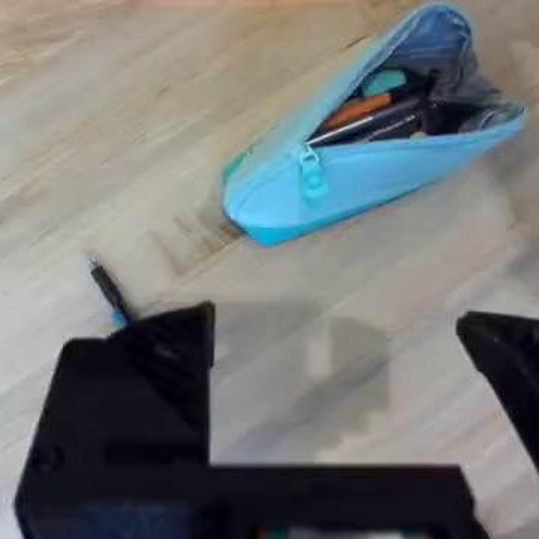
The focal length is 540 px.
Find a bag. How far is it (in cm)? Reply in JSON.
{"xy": [399, 150], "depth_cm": 37.8}
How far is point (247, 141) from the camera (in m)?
0.476
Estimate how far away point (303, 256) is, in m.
0.463
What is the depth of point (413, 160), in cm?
39.0
